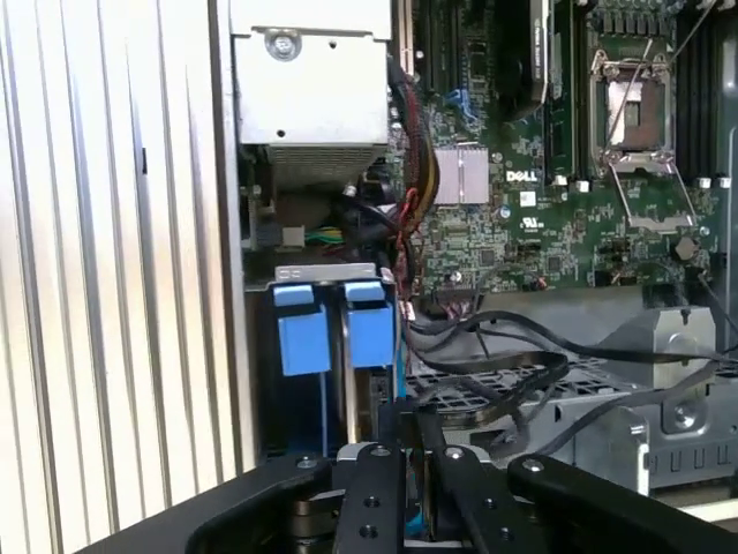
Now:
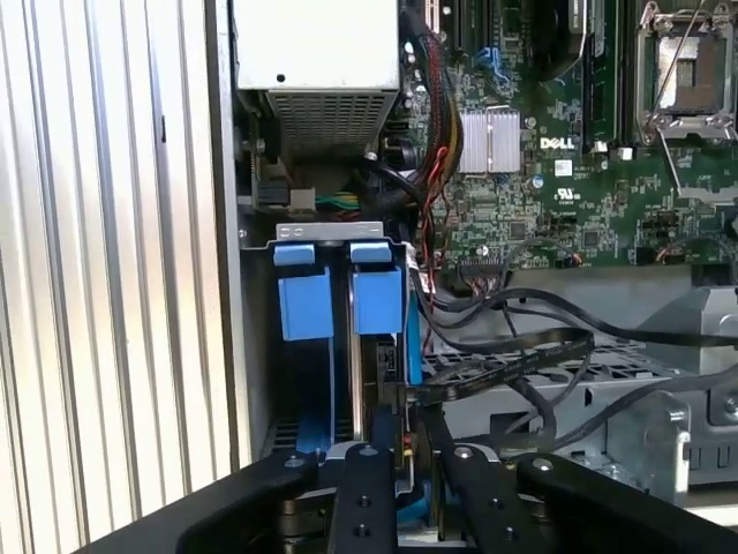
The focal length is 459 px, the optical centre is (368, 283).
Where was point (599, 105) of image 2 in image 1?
[558, 142]
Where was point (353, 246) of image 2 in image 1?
[348, 286]
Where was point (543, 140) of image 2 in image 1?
[509, 173]
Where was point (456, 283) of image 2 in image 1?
[431, 307]
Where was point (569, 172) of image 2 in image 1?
[532, 202]
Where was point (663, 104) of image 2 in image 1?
[614, 141]
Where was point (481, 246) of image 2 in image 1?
[454, 272]
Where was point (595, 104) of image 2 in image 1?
[555, 141]
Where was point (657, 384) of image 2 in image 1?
[618, 400]
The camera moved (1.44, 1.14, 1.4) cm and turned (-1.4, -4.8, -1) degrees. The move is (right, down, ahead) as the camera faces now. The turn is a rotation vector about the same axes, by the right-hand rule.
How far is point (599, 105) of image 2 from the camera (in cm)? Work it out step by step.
Match in image 1: (558, 142)
Lens distortion: small
With the camera's turn undone = (558, 142) rotated by (1.4, 4.8, 1) degrees = (609, 128)
Shift in y = 128 − 105 = 23 px
Pixels from centre = 128 − 283 = -155 px
Depth = (focal length × move down − pixels from centre × move ahead) ÷ shift = (459 × 1.14 − (-155) × 1.4) ÷ 23 = (523.26 − (-217)) ÷ 23 = 740.26 ÷ 23 = 32.2 cm
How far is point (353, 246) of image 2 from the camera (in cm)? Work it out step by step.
Match in image 1: (348, 286)
Lens distortion: small
With the camera's turn undone = (348, 286) rotated by (1.4, 4.8, 1) degrees = (387, 275)
Shift in x = 387 − 353 = 34 px
Pixels from centre = 387 − 368 = 19 px
Depth = (focal length × move right − pixels from centre × move ahead) ÷ shift = (459 × 1.44 − 19 × 1.4) ÷ 34 = (660.96 − 26.6) ÷ 34 = 634.36 ÷ 34 = 18.7 cm
